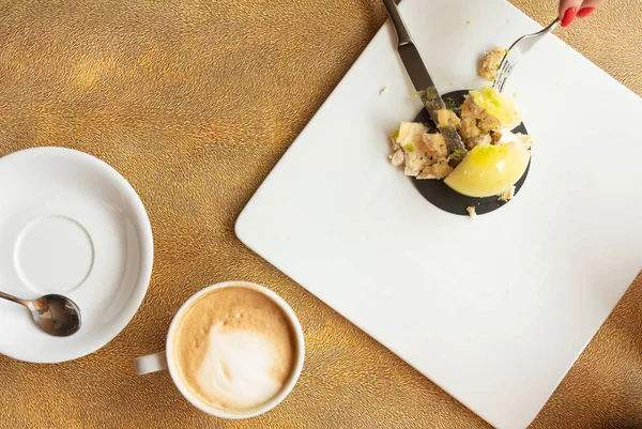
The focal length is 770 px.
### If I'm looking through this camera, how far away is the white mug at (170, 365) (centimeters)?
52.3 centimeters

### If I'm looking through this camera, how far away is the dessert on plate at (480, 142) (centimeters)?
55.3 centimeters

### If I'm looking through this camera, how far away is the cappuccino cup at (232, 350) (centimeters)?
52.3 centimeters

